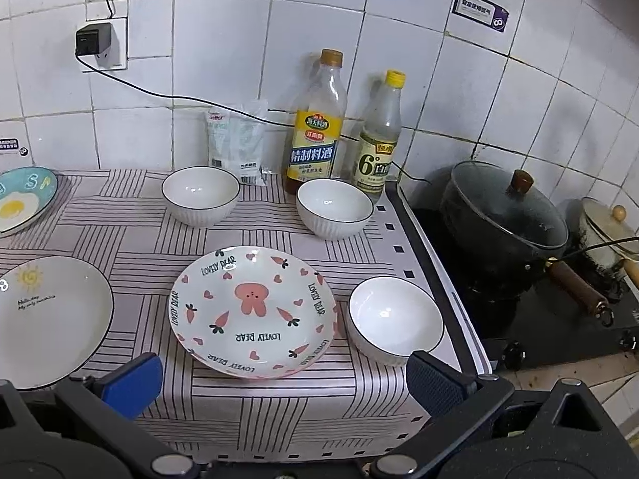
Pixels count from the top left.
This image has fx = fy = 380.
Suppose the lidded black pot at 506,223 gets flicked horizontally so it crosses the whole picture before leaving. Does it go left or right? left
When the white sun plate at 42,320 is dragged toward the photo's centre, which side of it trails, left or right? left
